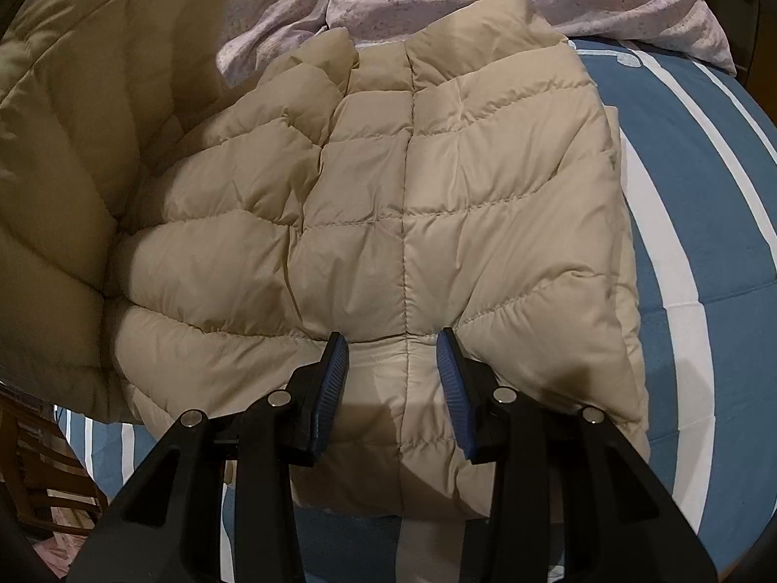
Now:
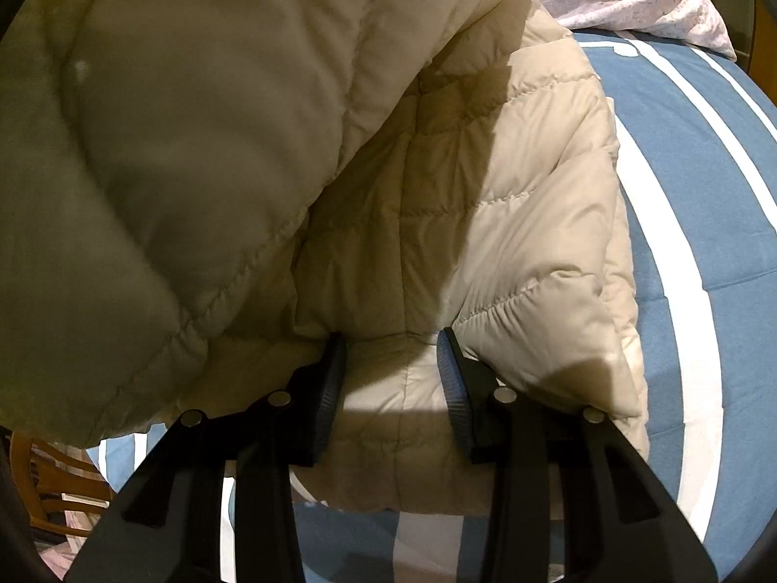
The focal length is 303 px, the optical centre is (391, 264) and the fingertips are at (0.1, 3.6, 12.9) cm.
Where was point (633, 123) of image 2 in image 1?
[635, 134]
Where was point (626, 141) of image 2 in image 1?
[628, 152]
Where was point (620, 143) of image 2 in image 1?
[623, 154]
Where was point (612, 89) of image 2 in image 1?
[615, 98]
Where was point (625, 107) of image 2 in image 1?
[628, 118]
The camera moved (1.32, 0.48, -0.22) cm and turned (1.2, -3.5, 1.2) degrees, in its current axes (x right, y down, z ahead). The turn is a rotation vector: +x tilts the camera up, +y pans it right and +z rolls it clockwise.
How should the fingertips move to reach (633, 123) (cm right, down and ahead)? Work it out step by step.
Same point in image 1: (635, 134)
Lens distortion: too large to triangulate
Depth ≈ 14.1 cm
Right of the camera ≈ 16.7 cm
Down from the camera ≈ -9.7 cm
Offset = (right, down, depth) − fingertips = (16.7, -9.7, 14.1) − (0.1, 3.6, 12.9) = (16.6, -13.3, 1.2) cm
Would closing now pinch that exact spot? no
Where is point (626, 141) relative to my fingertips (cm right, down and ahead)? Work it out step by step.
Same point in image 1: (628, 152)
Lens distortion: too large to triangulate
Depth ≈ 13.7 cm
Right of the camera ≈ 14.9 cm
Down from the camera ≈ -7.8 cm
Offset = (right, down, depth) − fingertips = (14.9, -7.8, 13.7) − (0.1, 3.6, 12.9) = (14.8, -11.4, 0.8) cm
Would closing now pinch that exact spot? no
